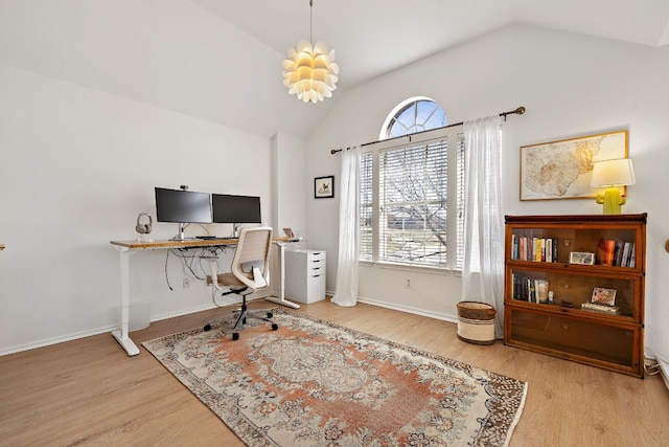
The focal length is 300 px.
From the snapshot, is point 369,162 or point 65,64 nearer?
point 65,64

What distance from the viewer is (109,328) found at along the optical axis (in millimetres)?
3084

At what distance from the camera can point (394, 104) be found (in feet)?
12.6

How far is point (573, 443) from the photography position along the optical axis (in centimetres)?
149

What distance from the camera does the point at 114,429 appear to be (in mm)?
1611

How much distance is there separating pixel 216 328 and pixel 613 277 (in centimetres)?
354

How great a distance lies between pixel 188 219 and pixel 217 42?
74.8 inches

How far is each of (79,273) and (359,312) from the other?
296cm

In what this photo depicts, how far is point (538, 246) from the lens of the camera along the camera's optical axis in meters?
2.65

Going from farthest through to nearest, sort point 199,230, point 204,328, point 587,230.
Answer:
point 199,230 > point 204,328 > point 587,230

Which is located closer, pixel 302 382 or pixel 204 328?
pixel 302 382

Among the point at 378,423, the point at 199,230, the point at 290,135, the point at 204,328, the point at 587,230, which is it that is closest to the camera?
the point at 378,423

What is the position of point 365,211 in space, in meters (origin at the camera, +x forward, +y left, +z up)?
(4.15, -0.43, 0.16)

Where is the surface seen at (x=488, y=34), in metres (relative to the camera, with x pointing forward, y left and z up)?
(3.09, -1.59, 1.95)

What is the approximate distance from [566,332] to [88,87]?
16.2 feet

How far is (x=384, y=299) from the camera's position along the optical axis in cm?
396

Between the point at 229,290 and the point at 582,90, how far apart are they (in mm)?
3711

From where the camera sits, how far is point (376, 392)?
195 centimetres

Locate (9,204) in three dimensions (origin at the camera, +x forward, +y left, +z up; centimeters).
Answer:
(256, 277, 16)

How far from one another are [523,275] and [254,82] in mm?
3650

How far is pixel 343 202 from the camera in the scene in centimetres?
416

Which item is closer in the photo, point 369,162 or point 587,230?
point 587,230

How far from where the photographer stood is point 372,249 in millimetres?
4078
